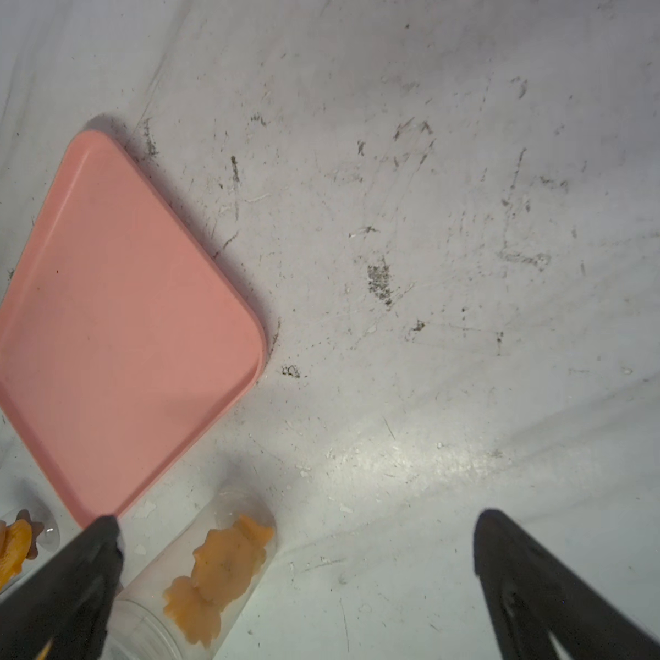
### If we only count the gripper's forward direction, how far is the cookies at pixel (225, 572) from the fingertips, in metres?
That'd be 0.087 metres.

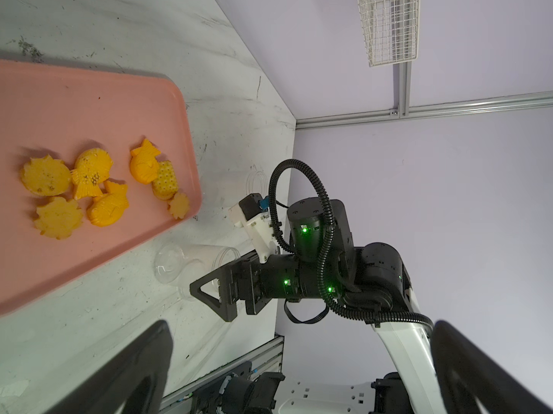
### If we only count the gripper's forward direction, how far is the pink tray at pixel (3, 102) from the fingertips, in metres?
That'd be 0.197 metres.

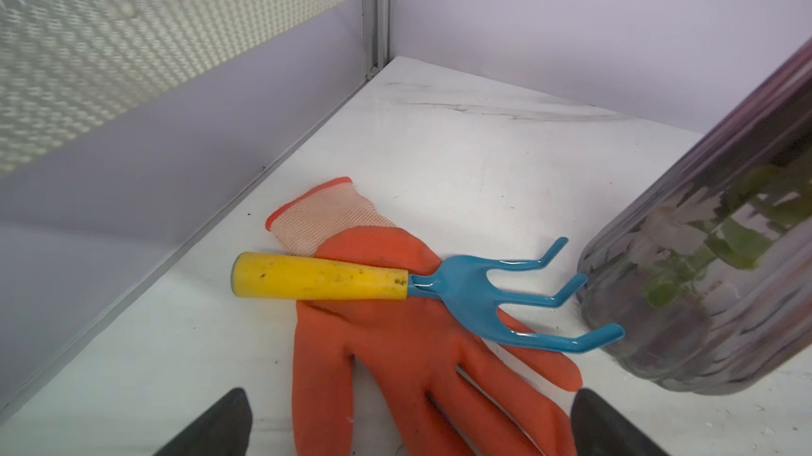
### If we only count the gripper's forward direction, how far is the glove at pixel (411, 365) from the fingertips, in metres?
That'd be 0.054 metres.

